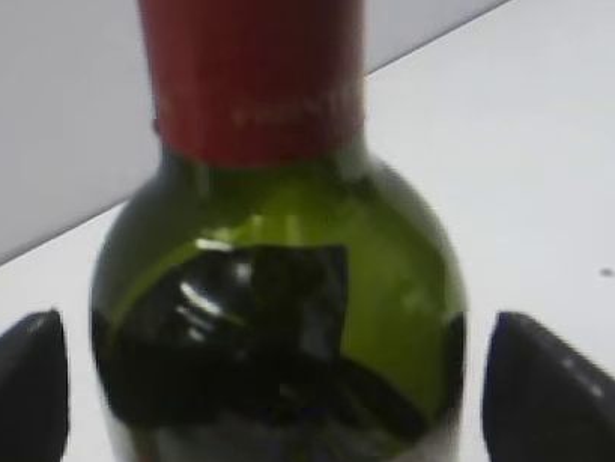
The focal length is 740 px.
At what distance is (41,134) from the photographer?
364 mm

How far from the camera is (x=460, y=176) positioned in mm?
399

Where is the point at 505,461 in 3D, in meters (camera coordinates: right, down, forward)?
(0.029, 0.034, 0.115)

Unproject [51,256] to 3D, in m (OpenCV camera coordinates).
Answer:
(-0.133, 0.013, 0.381)

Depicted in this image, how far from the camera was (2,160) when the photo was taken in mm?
355

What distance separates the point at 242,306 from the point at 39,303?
0.947 ft

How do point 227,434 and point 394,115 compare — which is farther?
point 394,115

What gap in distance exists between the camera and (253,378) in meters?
0.086

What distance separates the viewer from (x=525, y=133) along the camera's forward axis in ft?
1.446

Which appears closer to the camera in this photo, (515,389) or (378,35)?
(515,389)

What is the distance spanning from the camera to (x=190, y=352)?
0.087 m

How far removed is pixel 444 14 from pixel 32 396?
0.551 meters

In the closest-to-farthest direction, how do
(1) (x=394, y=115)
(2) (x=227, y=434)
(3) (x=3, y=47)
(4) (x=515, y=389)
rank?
(2) (x=227, y=434) < (4) (x=515, y=389) < (3) (x=3, y=47) < (1) (x=394, y=115)

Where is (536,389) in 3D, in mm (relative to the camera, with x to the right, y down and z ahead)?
(30, 21, 103)

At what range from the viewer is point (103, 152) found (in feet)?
1.303

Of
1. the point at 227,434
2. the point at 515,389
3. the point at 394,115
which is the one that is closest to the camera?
the point at 227,434

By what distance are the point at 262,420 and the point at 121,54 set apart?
0.332 metres

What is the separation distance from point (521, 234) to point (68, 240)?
0.758 feet

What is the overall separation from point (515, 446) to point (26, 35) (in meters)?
0.303

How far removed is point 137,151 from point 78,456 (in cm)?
19.7

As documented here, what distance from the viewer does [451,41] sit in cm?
57.9

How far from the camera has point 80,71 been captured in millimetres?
368
